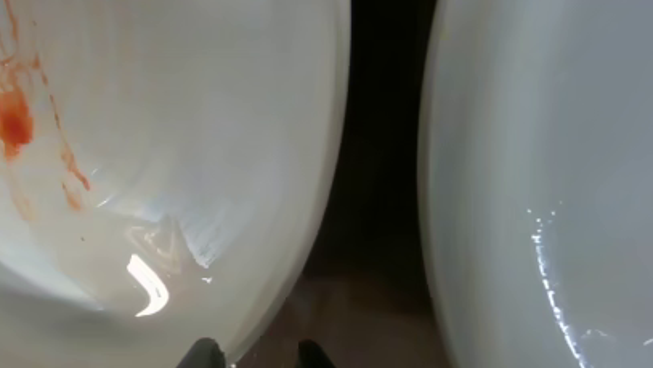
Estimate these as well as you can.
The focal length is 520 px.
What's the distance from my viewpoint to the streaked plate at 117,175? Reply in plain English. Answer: The camera's distance to the streaked plate at 117,175 comes out to 11.5 cm.
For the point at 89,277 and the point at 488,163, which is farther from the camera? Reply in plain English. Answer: Of the point at 89,277 and the point at 488,163, the more distant from the viewpoint is the point at 89,277.
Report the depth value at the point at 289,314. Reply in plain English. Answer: The point at 289,314 sits 11.4 cm from the camera.
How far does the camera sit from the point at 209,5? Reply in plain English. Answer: Along the camera's viewing axis, the point at 209,5 is 9.0 cm out.
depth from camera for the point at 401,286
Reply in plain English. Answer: Judging by eye, the point at 401,286 is 10.3 cm from the camera.
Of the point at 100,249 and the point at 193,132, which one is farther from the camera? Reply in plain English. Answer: For the point at 193,132 versus the point at 100,249, the deeper object is the point at 100,249.
